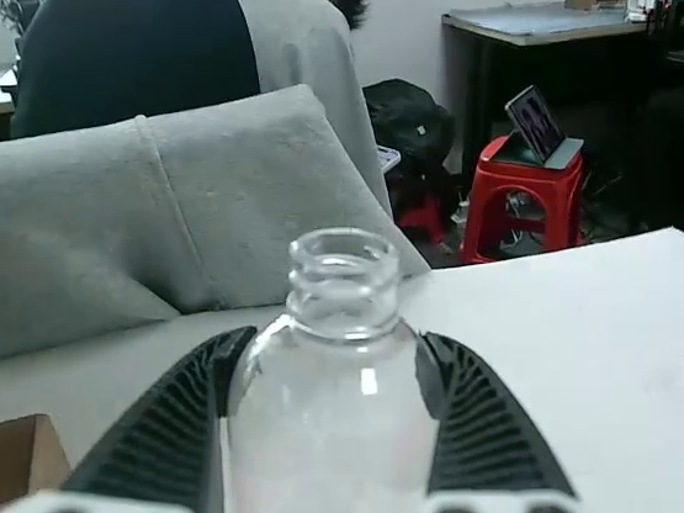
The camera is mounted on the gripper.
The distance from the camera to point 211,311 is 44.1 cm.
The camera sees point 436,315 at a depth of 43.2 cm.
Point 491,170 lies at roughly 149.5 cm from the camera.
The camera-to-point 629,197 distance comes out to 166.8 cm.
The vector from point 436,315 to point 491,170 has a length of 114.6 cm.
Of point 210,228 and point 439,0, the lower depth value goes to point 210,228.
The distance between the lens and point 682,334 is 39.7 cm.
